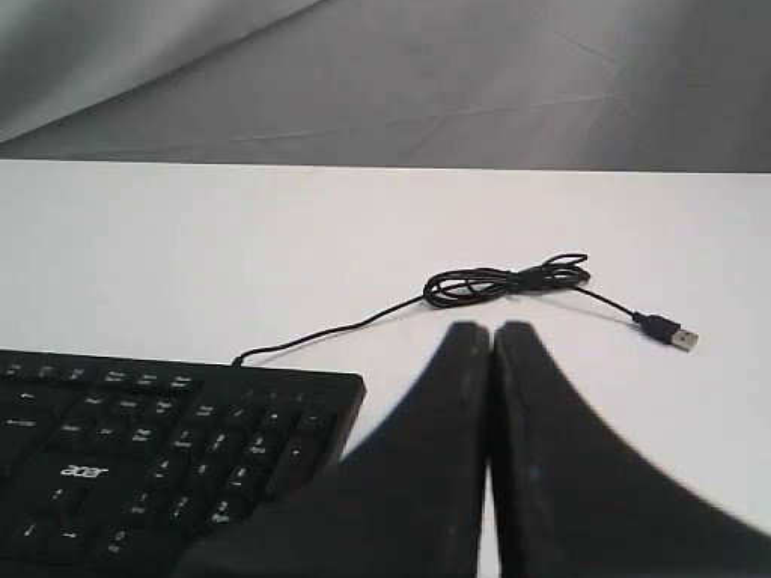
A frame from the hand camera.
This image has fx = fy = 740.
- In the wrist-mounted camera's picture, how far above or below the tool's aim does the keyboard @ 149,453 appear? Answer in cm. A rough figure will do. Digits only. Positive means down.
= +16
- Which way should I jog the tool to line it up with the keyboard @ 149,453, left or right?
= left
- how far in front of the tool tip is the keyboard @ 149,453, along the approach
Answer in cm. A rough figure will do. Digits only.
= 19
